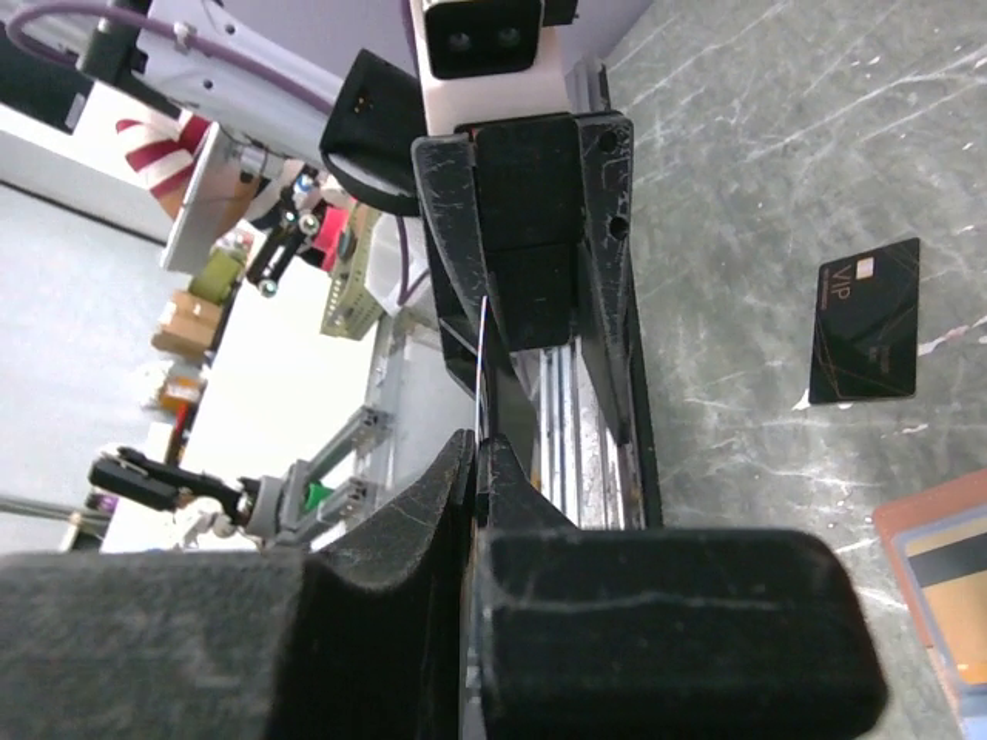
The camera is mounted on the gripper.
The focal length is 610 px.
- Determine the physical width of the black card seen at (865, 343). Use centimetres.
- 5.0 centimetres
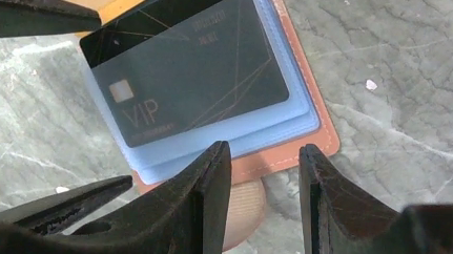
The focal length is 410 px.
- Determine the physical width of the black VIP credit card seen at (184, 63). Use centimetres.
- 5.4 centimetres
